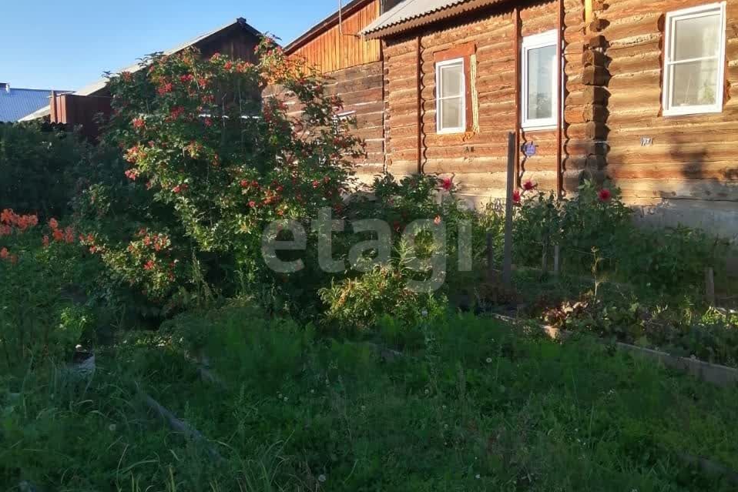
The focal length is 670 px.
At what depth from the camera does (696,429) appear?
3432 millimetres

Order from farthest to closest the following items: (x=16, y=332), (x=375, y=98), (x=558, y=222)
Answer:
(x=375, y=98) → (x=558, y=222) → (x=16, y=332)

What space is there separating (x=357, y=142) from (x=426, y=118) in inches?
207

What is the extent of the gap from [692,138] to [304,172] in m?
4.69

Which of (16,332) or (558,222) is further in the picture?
(558,222)

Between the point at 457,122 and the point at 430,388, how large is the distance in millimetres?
7967

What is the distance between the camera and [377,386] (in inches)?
164

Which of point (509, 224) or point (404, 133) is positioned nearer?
point (509, 224)

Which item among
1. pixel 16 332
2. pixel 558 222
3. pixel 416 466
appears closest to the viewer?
pixel 416 466

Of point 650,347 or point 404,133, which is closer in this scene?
point 650,347

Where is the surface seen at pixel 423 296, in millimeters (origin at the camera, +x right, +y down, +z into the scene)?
(457, 427, 5649)

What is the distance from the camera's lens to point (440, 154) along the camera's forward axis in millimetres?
11679

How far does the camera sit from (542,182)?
9.66 m

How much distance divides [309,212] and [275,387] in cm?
211

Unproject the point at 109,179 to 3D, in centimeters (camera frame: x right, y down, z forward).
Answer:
(-260, -67, 675)

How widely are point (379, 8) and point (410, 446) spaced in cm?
1259

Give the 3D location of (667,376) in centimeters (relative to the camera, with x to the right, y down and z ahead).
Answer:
(191, 83, 430)

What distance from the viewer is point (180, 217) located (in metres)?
6.20

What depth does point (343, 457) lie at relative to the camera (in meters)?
3.40

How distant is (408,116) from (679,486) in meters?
9.82

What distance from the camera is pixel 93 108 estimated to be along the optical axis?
1636 centimetres

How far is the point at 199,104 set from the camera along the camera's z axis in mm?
6355

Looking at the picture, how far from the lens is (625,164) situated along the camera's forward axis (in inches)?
335
